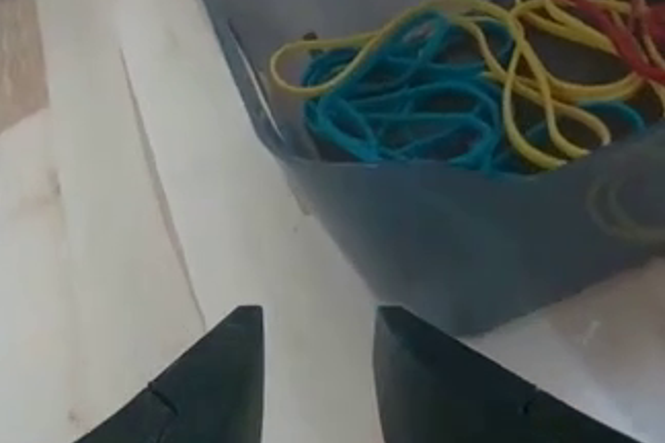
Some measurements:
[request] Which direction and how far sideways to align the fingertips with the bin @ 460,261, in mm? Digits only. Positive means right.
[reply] +34
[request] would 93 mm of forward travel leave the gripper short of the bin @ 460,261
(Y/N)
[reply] N.
